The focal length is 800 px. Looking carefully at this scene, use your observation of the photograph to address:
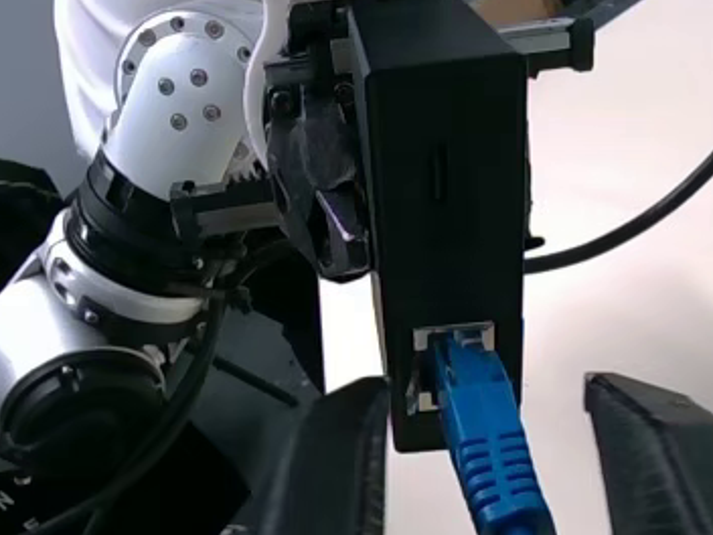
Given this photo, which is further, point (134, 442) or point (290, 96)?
point (134, 442)

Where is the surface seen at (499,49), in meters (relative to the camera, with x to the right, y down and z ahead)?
(0.020, -0.030, 0.111)

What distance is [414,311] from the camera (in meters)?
0.123

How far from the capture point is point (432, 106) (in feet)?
0.360

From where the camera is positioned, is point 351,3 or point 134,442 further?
point 134,442

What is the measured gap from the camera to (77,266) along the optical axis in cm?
29.0

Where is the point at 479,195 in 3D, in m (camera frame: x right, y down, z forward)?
(0.018, -0.010, 0.115)

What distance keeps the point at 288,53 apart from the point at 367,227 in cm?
6.3

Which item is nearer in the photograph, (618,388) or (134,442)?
(618,388)

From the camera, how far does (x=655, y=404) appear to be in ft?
0.277

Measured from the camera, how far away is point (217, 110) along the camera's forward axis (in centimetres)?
25.6

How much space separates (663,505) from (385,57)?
0.232 ft

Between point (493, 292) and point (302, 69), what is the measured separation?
0.076m

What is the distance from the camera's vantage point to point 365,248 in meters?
0.138

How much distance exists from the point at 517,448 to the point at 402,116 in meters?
0.047

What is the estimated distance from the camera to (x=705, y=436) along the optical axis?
0.240 ft

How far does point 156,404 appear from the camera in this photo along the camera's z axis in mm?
315

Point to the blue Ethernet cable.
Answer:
(511, 533)
